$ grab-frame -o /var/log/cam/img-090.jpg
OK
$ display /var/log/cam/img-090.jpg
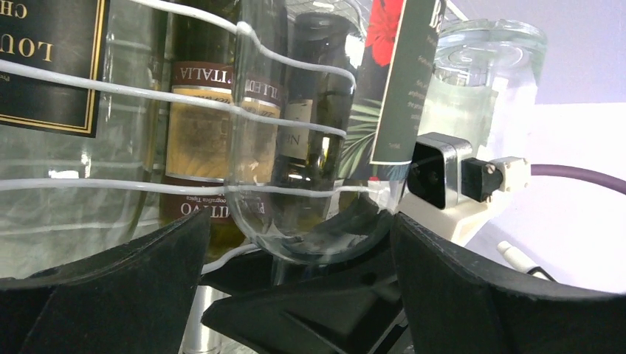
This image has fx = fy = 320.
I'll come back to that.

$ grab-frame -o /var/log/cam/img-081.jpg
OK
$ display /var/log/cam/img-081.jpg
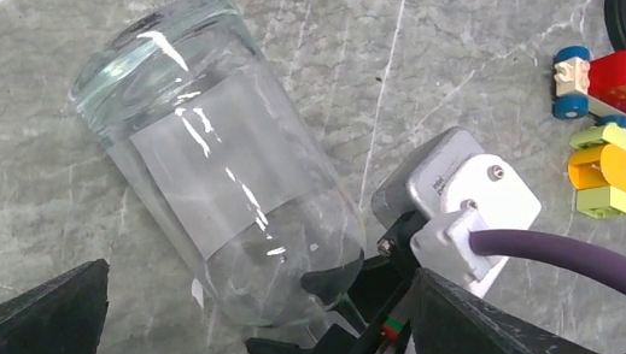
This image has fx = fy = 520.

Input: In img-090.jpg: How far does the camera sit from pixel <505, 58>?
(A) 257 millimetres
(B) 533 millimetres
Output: (A) 257 millimetres
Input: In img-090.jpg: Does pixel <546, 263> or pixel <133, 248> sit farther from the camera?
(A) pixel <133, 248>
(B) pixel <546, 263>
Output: (B) pixel <546, 263>
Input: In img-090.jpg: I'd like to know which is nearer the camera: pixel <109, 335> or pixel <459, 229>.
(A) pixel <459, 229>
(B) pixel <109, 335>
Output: (B) pixel <109, 335>
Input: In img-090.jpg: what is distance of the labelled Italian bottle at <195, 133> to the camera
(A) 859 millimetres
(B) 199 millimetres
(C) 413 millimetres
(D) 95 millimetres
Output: (B) 199 millimetres
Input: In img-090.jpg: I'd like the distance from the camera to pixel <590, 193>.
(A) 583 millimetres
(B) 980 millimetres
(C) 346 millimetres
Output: (A) 583 millimetres
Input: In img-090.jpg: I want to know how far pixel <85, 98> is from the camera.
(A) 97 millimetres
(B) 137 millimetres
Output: (B) 137 millimetres
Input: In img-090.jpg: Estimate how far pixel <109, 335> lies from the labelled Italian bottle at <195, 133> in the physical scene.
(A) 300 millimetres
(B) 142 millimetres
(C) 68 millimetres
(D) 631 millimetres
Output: (B) 142 millimetres
